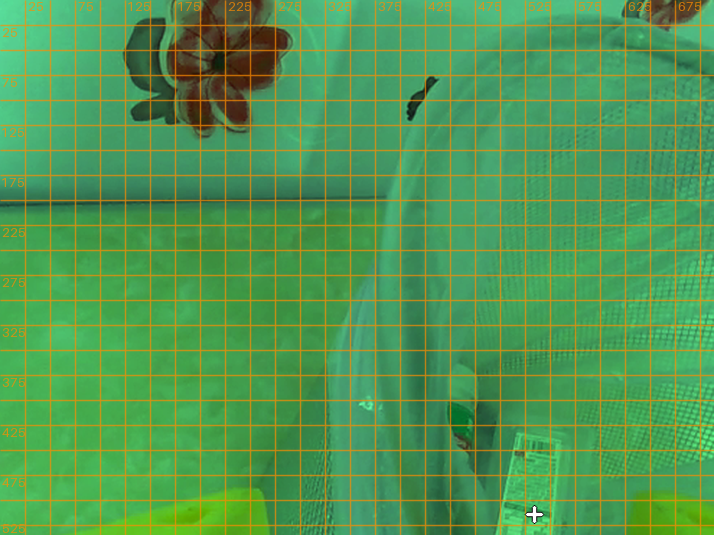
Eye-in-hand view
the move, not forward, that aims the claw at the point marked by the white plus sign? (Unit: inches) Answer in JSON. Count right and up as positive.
{"right_in": 2, "up_in": -7}
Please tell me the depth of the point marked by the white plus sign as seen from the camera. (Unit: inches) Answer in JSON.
{"result_in": 12}
